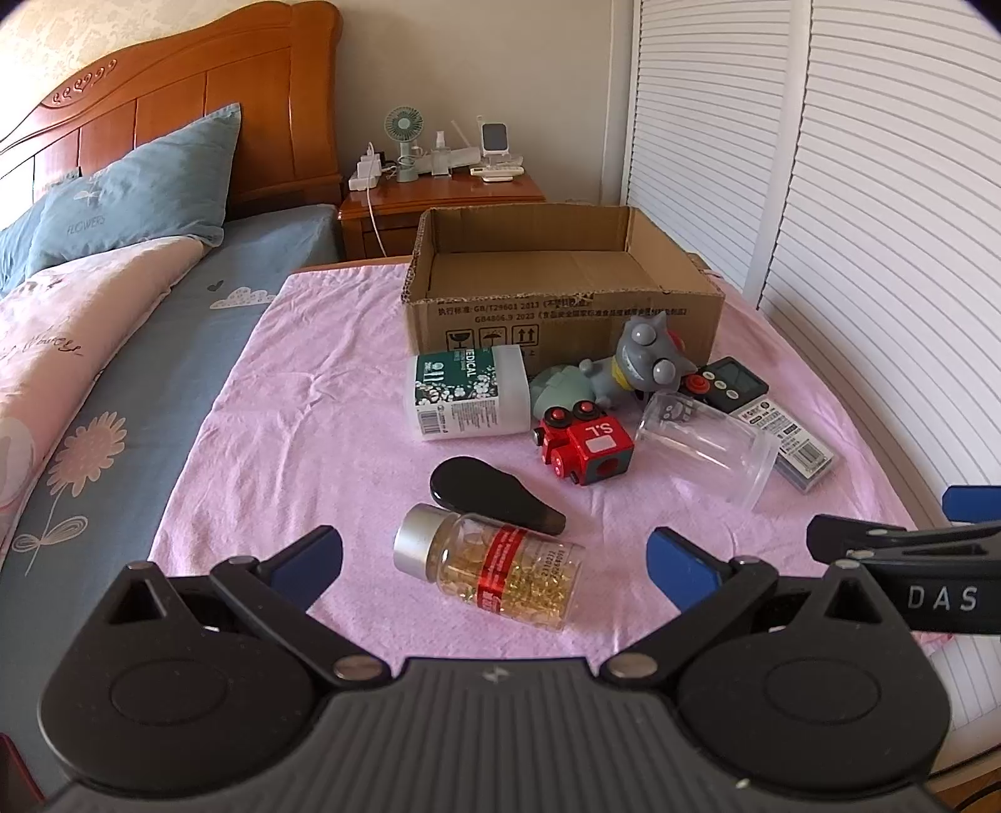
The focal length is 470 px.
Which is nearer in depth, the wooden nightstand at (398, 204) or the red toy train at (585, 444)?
the red toy train
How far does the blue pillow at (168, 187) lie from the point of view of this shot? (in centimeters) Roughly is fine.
78 centimeters
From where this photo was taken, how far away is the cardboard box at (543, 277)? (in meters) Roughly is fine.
0.48 meters
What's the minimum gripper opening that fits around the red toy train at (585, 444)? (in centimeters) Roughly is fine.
5 centimeters
